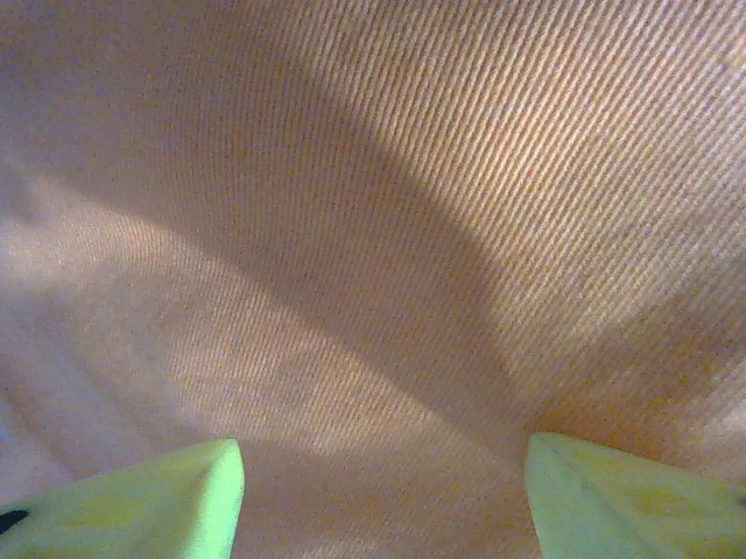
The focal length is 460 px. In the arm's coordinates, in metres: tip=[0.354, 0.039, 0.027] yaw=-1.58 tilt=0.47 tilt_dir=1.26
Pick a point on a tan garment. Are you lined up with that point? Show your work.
Tan garment: pixel (374, 241)
Spot straight below the gripper: (409, 422)
Gap right in the image ≈ -0.007 m
Gap up in the image ≈ 0.042 m
Image right, in the arm's axes = (cos(yaw), sin(yaw)) = (cos(-1.58), sin(-1.58)) = (-0.009, -1.000)
Image up, in the arm's axes = (-sin(yaw), cos(yaw)) = (1.000, -0.009)
Move = gap right × image right + gap up × image up = -0.007 × (-0.009, -1.000) + 0.042 × (1.000, -0.009) = (0.042, 0.007) m
New position = tip + move = (0.354, 0.039) + (0.042, 0.007) = (0.396, 0.046) m
Length of the move = √(0.042² + 0.007²) = 0.043 m
Lined up (within 0.02 m)? 0.043 ≥ 0.02, so no
